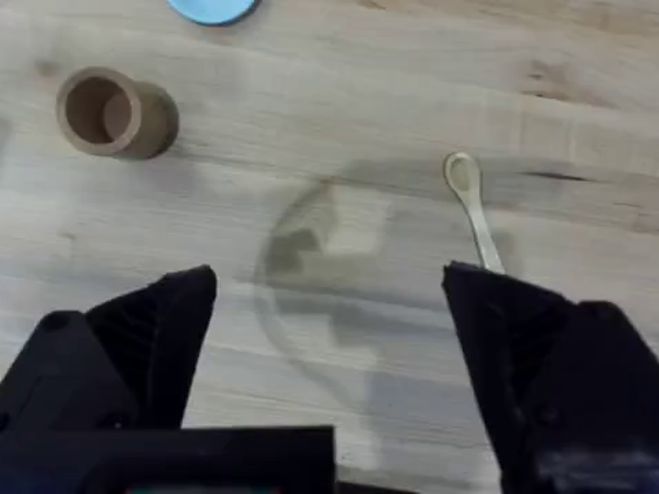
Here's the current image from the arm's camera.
Distance of the wooden spoon located at (x=474, y=206) from the lens in millimetres? -> 395
Give me a length estimate for the container located at (x=116, y=113). Measure in millimetres. -> 86
What's the minimum gripper opening that fits around the container located at (x=116, y=113) in millimetres? -> 55
How far back from the lens is the container located at (x=116, y=113) in millimetres? -> 393
